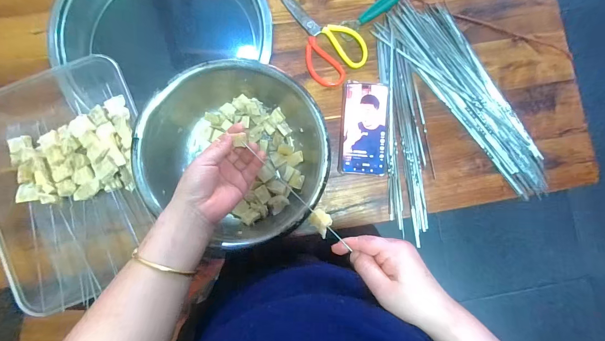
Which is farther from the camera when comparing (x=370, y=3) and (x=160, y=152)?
(x=370, y=3)

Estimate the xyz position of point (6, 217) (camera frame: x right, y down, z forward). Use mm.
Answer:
(-489, 78, 496)

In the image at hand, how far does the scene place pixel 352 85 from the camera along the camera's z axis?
0.530 m

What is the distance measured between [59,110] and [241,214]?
0.367 metres

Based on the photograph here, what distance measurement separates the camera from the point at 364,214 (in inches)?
20.75

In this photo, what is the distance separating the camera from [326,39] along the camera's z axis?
0.549 metres

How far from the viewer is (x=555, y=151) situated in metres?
0.553

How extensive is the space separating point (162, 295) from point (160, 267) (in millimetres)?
29

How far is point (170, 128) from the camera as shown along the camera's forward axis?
47.5cm

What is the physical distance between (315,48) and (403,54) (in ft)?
0.527

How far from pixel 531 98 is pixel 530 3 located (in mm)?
180

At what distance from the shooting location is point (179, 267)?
341 mm

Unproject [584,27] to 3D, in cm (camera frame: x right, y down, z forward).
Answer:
(87.0, -44.0, 92.5)

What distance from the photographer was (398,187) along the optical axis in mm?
531

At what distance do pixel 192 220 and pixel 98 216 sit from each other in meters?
0.252

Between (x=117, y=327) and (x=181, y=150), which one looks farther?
(x=181, y=150)

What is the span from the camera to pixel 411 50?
545 mm

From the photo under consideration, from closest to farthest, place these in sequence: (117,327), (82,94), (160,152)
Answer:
(117,327) → (160,152) → (82,94)

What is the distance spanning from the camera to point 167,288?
326 millimetres

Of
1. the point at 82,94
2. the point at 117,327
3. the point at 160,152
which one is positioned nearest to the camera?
the point at 117,327

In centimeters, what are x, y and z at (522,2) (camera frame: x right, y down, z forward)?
(40.9, -31.3, 55.9)

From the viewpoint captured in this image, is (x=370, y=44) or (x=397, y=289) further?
(x=370, y=44)

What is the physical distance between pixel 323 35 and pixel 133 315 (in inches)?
20.10
